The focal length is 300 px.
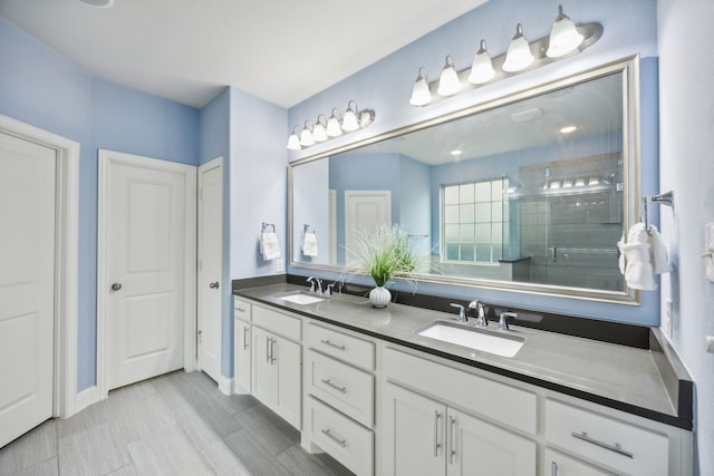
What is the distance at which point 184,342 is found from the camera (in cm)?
288

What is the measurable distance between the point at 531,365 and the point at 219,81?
2.79 m

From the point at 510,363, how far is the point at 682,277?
1.82 ft

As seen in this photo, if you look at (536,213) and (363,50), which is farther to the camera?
(363,50)

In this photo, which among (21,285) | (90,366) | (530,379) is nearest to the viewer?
(530,379)

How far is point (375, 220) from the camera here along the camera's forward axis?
7.04ft

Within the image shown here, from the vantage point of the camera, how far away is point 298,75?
231cm

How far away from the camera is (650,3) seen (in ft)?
3.74

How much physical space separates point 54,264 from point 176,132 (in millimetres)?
1450

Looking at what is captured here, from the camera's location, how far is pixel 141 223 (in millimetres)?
2631

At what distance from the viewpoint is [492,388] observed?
40.6 inches

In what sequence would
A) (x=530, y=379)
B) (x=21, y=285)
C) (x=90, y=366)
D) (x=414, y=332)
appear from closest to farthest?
(x=530, y=379), (x=414, y=332), (x=21, y=285), (x=90, y=366)

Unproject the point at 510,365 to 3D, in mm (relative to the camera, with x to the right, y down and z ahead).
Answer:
(522, 433, 1015)

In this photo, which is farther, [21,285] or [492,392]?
[21,285]

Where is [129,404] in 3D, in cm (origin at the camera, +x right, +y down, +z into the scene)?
(-176, 129, 231)

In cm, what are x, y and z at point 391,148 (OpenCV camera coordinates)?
(23, -61, 205)

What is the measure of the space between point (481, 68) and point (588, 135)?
1.90 ft

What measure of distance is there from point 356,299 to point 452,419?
1.11m

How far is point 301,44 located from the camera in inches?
76.5

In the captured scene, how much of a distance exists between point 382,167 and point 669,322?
1620 millimetres

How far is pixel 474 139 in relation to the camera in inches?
65.1

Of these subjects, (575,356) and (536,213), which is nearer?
(575,356)

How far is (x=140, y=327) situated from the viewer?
8.63 ft
